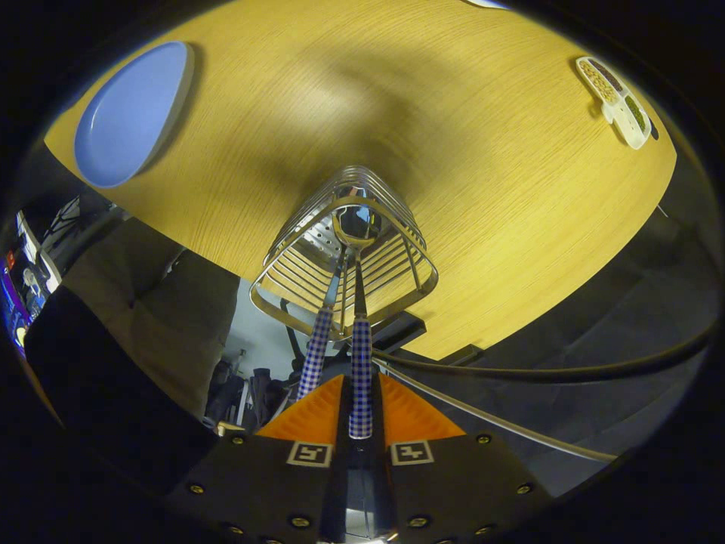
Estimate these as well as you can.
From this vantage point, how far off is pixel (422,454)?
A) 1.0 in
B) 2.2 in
B) 2.2 in
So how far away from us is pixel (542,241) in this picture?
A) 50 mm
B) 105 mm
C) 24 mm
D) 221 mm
D) 221 mm
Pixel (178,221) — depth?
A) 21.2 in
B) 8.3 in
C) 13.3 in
B) 8.3 in
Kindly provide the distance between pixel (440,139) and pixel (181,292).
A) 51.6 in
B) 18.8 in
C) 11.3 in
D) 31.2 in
B) 18.8 in
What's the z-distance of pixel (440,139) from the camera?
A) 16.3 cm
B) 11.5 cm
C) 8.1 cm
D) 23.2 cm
A) 16.3 cm
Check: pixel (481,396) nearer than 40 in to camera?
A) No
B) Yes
B) Yes
